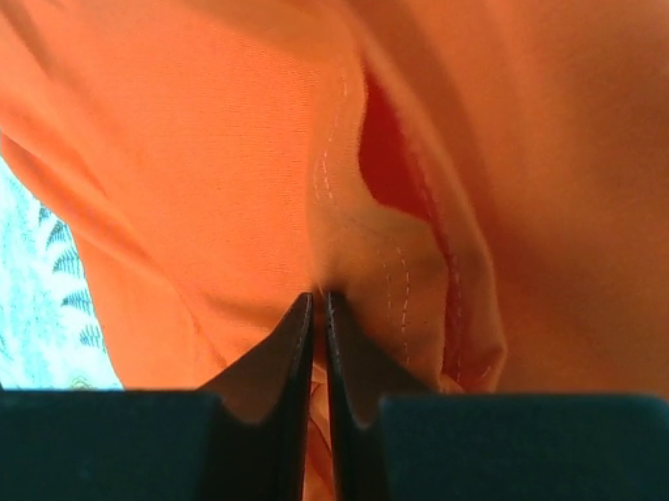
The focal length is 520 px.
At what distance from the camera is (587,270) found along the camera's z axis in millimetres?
108

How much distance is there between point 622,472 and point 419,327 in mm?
89

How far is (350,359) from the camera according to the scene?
0.095m

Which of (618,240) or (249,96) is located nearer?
(618,240)

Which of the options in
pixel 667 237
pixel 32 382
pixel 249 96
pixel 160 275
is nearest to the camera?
pixel 667 237

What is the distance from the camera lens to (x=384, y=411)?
3.3 centimetres

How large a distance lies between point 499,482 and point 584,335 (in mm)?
91

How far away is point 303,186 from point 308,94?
0.024 metres

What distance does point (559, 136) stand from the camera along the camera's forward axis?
0.346 feet

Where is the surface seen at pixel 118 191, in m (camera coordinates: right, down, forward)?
(-0.077, -0.021, 0.180)

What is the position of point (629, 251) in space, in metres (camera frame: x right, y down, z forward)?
(0.059, 0.000, 0.103)

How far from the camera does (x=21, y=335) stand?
1.006 ft

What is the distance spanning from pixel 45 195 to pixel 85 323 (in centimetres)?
7.3

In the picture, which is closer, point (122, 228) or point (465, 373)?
point (465, 373)

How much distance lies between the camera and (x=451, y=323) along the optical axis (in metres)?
0.119

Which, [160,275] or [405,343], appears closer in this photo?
[405,343]

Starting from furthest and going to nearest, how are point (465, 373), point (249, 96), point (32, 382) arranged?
point (32, 382) > point (249, 96) > point (465, 373)

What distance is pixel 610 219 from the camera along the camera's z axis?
10.3 cm

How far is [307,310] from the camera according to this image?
12.7cm

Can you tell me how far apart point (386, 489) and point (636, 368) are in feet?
0.317

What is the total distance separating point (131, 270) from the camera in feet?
0.627

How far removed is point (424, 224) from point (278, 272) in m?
0.054

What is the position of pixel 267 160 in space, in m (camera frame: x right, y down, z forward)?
(-0.019, -0.026, 0.146)
